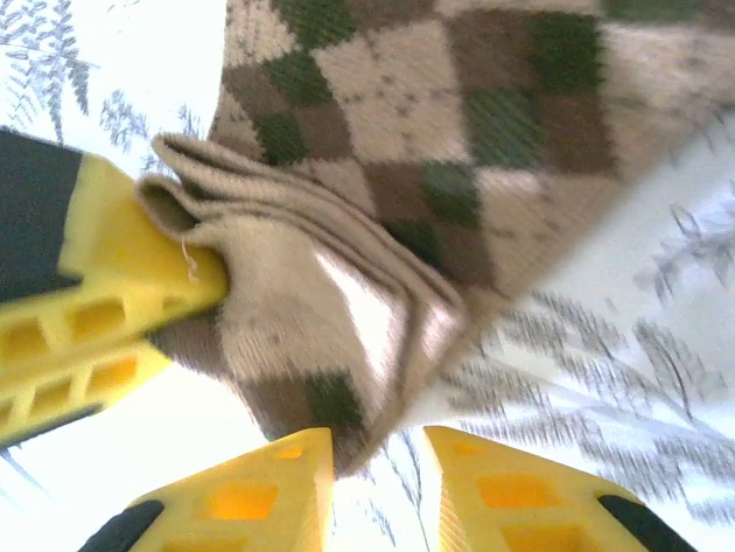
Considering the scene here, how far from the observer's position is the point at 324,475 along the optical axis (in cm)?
8.3

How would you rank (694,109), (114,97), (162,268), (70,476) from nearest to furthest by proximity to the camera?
(694,109), (162,268), (114,97), (70,476)

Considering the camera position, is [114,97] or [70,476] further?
[70,476]

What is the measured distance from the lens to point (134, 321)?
0.096m

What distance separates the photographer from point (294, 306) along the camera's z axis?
3.92 inches

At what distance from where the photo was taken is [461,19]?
0.084 m

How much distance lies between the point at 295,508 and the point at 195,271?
58 millimetres

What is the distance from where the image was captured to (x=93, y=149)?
0.150 metres

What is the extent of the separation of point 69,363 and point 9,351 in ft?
0.036

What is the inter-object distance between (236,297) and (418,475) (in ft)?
0.202

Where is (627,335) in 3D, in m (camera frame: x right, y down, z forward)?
(0.047, 0.011, 0.082)

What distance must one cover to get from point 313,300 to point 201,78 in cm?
6.9

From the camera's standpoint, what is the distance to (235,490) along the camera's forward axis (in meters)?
0.071

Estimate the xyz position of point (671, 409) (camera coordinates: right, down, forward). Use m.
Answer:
(0.055, 0.024, 0.080)

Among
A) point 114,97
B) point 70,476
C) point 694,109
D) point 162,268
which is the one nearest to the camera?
point 694,109

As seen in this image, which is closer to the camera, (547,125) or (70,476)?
(547,125)

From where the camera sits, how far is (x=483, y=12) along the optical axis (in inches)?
3.23

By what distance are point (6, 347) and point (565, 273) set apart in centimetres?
10.4

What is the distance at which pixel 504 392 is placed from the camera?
0.096 m

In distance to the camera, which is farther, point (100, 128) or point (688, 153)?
point (100, 128)

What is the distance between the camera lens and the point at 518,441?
0.096 metres

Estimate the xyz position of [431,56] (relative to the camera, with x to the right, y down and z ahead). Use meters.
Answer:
(0.012, -0.043, 0.088)

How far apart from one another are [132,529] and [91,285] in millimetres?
45
